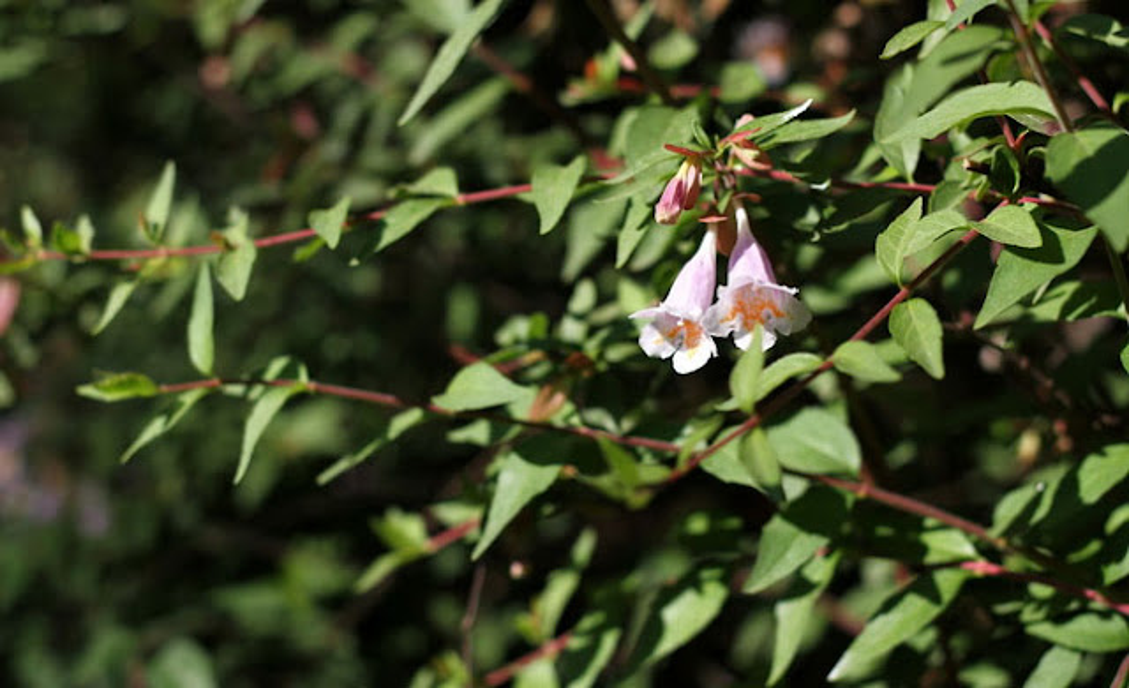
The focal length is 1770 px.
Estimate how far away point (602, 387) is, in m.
0.357
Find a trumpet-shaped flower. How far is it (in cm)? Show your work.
Pixel: (754, 297)
Edges: (738, 207), (764, 348)
Size in the image = √((764 − 738)² + (348 − 207)²) = 143 px
Physical size ≈ 2.5 cm
Distance from the camera = focal length × physical size ÷ size in the image = 1770 × 2.5 ÷ 143 = 30.9 cm
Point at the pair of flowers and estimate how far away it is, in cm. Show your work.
Pixel: (729, 309)
Edges: (641, 346), (775, 276)
Size in the image = √((775 − 641)² + (346 − 276)²) = 151 px
Physical size ≈ 2.6 cm
Distance from the camera = focal length × physical size ÷ size in the image = 1770 × 2.6 ÷ 151 = 30.5 cm
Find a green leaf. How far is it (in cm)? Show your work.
Pixel: (978, 108)
Edges: (884, 140), (1045, 92)
Size in the image = √((1045 − 884)² + (140 − 92)²) = 168 px
Physical size ≈ 2.5 cm
Distance from the camera = focal length × physical size ÷ size in the image = 1770 × 2.5 ÷ 168 = 26.3 cm
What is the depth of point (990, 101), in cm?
26.2
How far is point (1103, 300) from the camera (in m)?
0.310
